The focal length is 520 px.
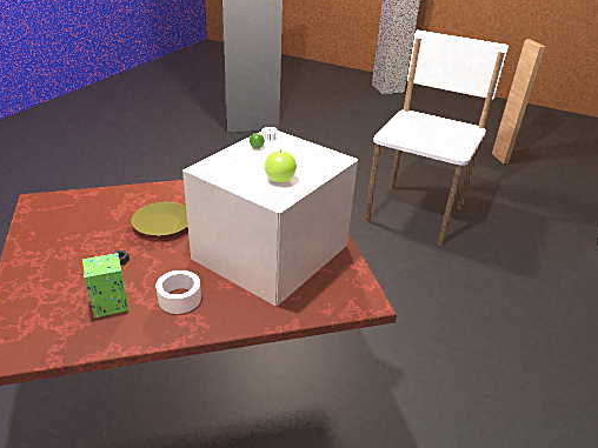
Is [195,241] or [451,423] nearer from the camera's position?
[195,241]

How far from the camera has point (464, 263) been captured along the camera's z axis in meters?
2.434

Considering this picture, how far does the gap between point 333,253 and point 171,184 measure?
63.0 centimetres

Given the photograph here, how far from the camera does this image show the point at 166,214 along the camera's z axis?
1.565 m

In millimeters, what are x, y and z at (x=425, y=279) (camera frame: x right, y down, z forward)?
(559, 245, 2329)

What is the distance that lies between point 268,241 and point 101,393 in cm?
98.8

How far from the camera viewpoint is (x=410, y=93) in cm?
265.3

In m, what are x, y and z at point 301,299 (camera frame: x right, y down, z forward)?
(0.007, 0.186, 1.291)

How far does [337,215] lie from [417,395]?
82.3 centimetres

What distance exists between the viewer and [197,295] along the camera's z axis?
1.237 meters

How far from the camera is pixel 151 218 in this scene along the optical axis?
5.070 ft

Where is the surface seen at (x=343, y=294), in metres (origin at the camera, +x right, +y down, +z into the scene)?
(0.110, 0.177, 1.313)

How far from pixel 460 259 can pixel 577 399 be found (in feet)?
2.632

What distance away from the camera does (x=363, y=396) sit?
5.872 ft

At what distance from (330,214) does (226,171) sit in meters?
0.279

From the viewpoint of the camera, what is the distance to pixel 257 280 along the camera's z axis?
1264 mm

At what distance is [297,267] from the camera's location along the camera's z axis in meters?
1.278

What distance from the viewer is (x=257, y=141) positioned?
52.48 inches

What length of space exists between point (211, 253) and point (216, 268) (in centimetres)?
4.5
